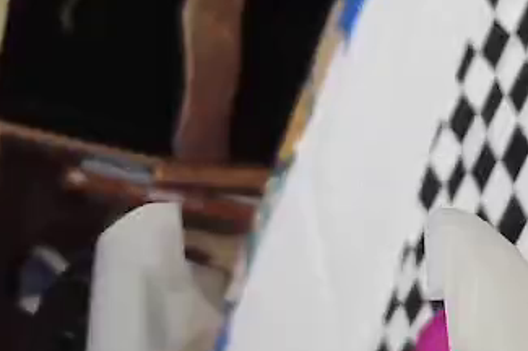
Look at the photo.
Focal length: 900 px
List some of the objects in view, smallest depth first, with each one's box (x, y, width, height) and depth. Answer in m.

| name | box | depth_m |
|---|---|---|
| wooden shelf | [154, 161, 119, 36] | 0.812 |
| wooden shelf | [62, 167, 196, 69] | 1.311 |

